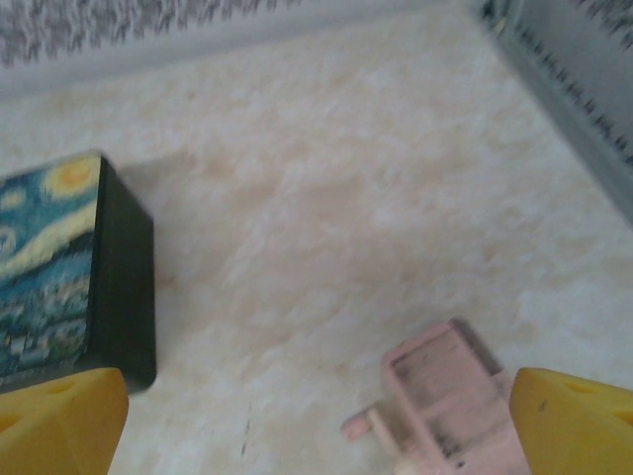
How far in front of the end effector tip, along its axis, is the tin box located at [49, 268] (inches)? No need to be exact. Approx. 6 inches
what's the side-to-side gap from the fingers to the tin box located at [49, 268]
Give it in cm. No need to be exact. Left: 18 centimeters
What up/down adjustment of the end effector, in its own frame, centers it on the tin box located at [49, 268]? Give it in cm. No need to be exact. Down: 5 centimeters
